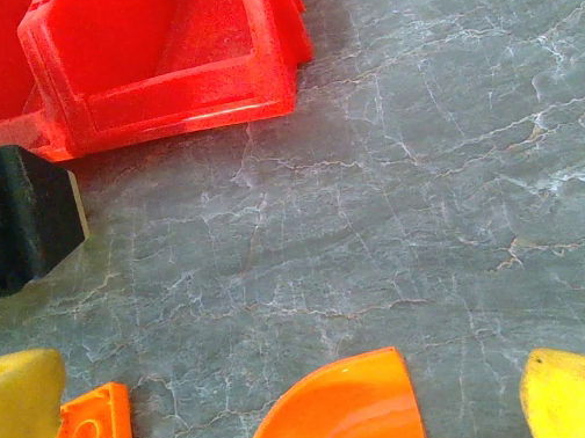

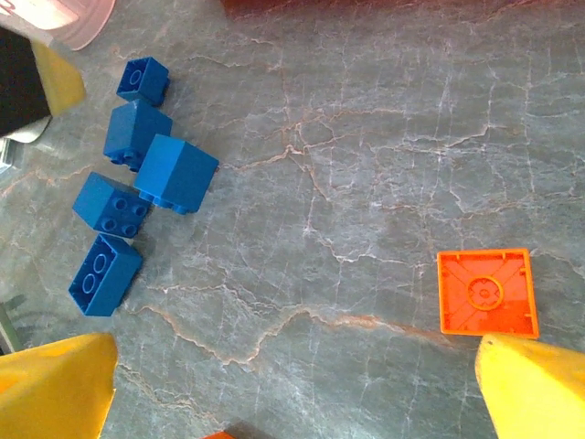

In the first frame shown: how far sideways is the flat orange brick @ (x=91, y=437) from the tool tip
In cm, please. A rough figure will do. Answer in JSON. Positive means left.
{"left_cm": 8}

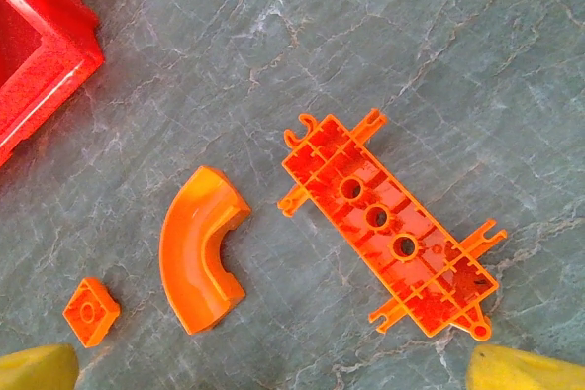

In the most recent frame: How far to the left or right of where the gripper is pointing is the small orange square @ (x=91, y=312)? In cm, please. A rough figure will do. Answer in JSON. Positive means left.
{"left_cm": 12}

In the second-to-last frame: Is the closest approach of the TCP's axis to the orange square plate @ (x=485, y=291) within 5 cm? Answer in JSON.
{"value": false}

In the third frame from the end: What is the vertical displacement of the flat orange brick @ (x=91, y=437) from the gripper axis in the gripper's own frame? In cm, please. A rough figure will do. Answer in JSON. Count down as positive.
{"down_cm": 9}

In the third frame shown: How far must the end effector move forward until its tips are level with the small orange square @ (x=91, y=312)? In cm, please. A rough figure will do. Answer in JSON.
{"value_cm": 13}

